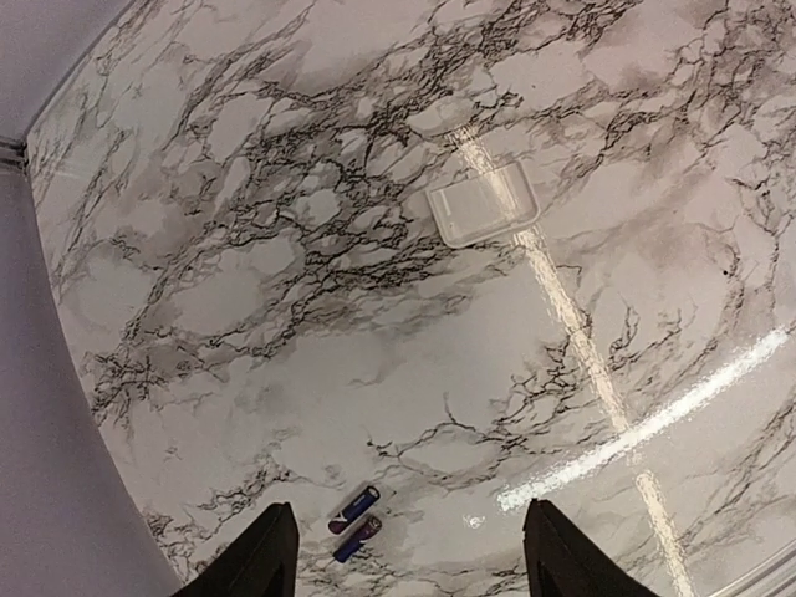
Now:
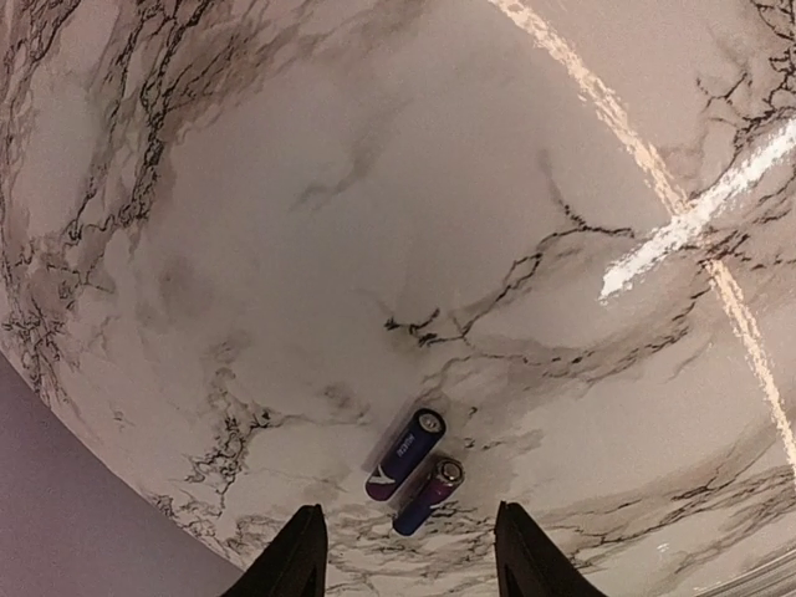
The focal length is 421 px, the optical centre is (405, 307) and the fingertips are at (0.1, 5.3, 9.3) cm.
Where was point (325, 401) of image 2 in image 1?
[324, 472]
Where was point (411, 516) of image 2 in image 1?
[347, 547]
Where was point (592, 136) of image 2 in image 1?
[465, 390]
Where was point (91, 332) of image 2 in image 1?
[189, 395]
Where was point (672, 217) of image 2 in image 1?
[492, 426]
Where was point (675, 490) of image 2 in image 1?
[494, 568]
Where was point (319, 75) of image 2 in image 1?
[374, 339]
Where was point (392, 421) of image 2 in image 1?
[353, 491]
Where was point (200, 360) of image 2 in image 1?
[264, 434]
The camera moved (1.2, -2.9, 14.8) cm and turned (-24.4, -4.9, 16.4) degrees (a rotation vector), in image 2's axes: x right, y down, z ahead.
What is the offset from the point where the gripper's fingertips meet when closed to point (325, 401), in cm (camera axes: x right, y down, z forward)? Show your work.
In image 1: (324, 472)
Lens distortion: too large to triangulate
Depth ≈ 12.9 cm
Right of the camera = (x - centre x) · depth / focal length = (325 - 405) · 12.9 / 421 = -2.5 cm
Down from the camera = (y - centre y) · depth / focal length = (401 - 307) · 12.9 / 421 = 2.9 cm
From the fingertips = (right, down, depth) - fingertips = (-2.5, 2.9, 12.9) - (0.1, 5.3, 9.3) = (-2.6, -2.4, 3.6) cm
Would closing now pinch that exact spot? no
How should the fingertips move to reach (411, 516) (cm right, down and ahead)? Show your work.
In image 1: (347, 547)
Lens distortion: too large to triangulate
Depth ≈ 13.6 cm
Right of the camera ≈ 0.2 cm
Down from the camera ≈ 7.4 cm
From the fingertips = (right, down, depth) - fingertips = (0.2, 7.4, 13.6) - (0.1, 5.3, 9.3) = (0.1, 2.1, 4.3) cm
Would closing now pinch that exact spot? no
